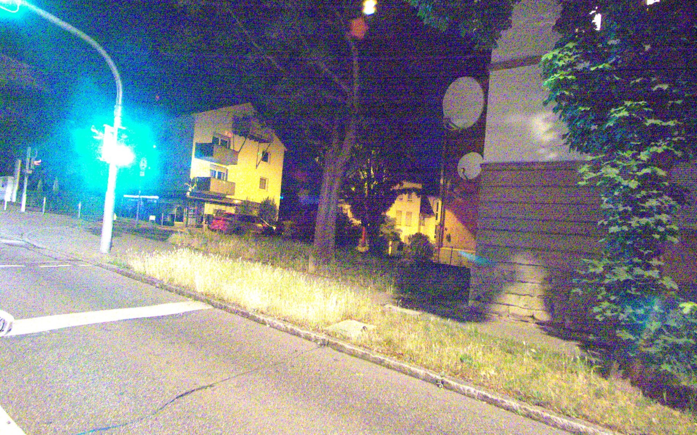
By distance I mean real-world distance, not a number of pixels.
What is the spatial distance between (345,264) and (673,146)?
27.9ft

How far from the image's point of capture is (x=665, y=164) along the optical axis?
3859 millimetres

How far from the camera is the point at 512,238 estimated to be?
22.9ft

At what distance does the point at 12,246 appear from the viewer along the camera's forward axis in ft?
30.1

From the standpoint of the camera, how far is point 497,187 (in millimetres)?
7171

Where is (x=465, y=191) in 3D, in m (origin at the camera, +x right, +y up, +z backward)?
(6.73, 2.02, -20.78)

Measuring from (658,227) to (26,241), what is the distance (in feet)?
45.2

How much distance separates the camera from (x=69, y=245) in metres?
10.1

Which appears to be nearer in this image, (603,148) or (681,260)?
(603,148)

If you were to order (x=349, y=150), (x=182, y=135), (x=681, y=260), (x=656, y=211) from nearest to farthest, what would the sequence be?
(x=656, y=211)
(x=681, y=260)
(x=349, y=150)
(x=182, y=135)

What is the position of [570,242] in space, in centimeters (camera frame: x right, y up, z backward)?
(399, -27, -648)

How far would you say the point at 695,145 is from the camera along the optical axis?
3.61 metres

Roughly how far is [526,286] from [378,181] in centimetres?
1731

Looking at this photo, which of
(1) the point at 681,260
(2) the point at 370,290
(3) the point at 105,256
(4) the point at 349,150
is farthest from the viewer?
(4) the point at 349,150

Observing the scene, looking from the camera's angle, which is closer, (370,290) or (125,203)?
(370,290)

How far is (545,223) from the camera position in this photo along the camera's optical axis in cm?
670

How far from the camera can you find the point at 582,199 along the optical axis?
642 cm

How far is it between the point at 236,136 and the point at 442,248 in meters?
21.4

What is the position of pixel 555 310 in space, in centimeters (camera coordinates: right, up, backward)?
(373, -145, -650)

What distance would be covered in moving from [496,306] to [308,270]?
16.7ft

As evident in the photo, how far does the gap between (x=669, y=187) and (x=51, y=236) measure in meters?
14.9

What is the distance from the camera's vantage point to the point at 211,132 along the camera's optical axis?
30.6m

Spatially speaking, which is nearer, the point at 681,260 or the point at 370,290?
the point at 681,260
